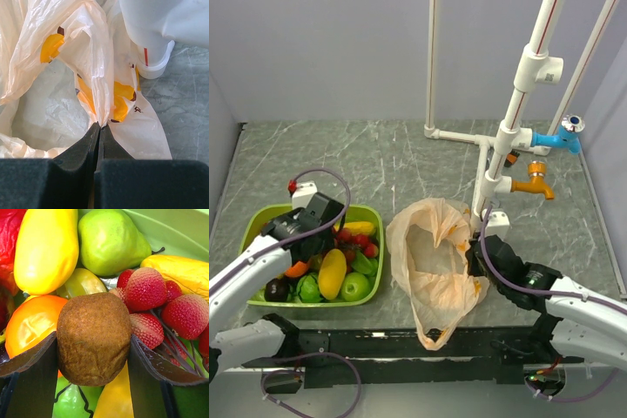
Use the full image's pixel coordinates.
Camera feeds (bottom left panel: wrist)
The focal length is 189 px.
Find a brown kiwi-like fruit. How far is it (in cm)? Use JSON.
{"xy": [93, 337], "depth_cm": 11.6}
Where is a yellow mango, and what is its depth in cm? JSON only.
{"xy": [46, 248], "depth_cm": 17.4}
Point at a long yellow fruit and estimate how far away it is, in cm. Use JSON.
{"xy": [198, 279], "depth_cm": 19.8}
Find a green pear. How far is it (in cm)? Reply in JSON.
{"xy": [111, 239], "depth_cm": 18.9}
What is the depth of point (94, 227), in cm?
19.0
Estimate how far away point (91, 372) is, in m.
0.119
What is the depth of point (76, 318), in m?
0.120
